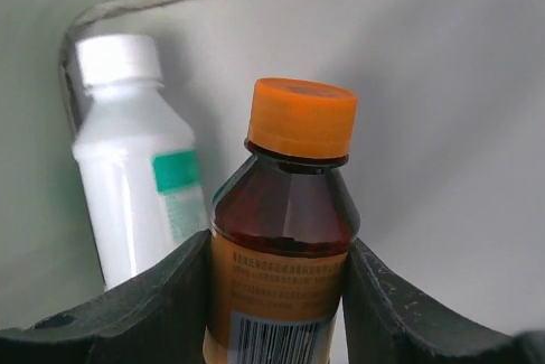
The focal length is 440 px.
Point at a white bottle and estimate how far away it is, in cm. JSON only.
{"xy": [133, 148], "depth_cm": 15.9}
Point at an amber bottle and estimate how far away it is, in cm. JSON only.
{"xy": [284, 221], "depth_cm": 11.3}
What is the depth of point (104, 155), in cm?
15.7
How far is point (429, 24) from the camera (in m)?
0.18
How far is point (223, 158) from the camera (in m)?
0.20
